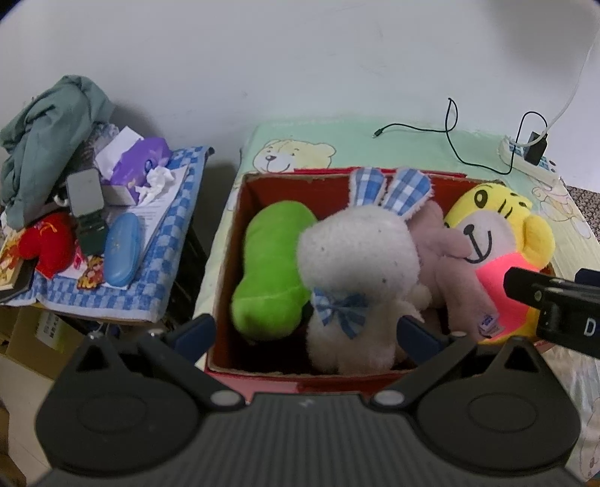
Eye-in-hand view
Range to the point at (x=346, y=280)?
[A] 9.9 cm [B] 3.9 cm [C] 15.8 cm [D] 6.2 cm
[C] 15.8 cm
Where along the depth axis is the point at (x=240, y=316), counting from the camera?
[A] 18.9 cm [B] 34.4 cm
[A] 18.9 cm
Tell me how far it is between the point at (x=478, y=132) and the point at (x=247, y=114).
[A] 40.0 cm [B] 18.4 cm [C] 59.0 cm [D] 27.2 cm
[C] 59.0 cm
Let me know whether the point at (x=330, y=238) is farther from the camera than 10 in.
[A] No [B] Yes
[A] No
